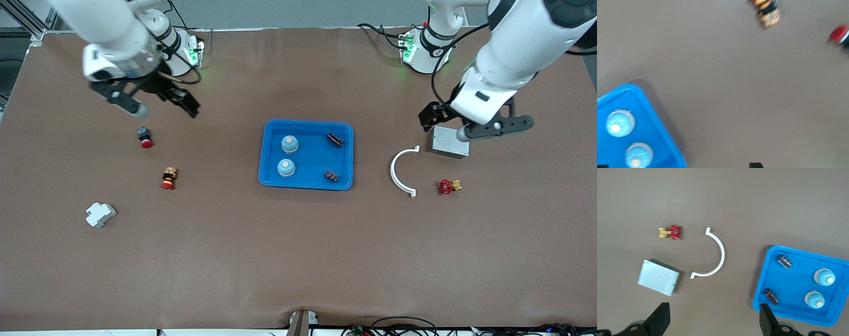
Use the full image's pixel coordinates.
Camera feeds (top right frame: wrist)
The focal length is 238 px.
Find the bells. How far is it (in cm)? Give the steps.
Position in the image: (619, 123)
Edges: (606, 123), (634, 123)
Apparent size = 634 - 606 = 28 px
Physical size ≈ 6.3 cm
Depth = focal length · physical size / apparent size = 238 · 6.3 / 28 = 53.5 cm
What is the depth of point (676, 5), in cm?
53.2
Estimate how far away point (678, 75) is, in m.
0.559
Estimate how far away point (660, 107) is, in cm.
57.4
